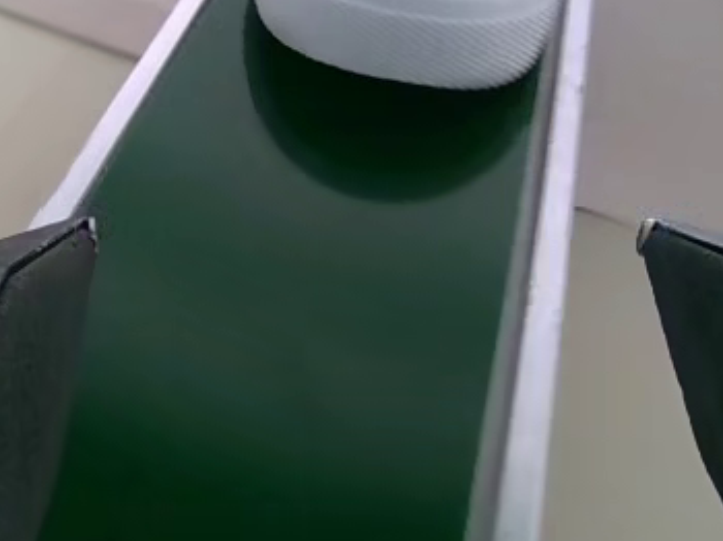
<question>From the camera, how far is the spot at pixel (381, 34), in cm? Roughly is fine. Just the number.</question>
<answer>15</answer>
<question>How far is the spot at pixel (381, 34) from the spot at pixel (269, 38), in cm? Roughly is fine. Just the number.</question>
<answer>3</answer>
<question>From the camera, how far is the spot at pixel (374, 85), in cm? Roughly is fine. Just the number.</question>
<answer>17</answer>
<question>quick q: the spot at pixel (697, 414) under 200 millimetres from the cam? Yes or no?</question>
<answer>Yes</answer>
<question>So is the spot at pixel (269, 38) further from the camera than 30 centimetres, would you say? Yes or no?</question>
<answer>No</answer>
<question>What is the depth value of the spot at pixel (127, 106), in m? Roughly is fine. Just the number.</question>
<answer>0.16</answer>
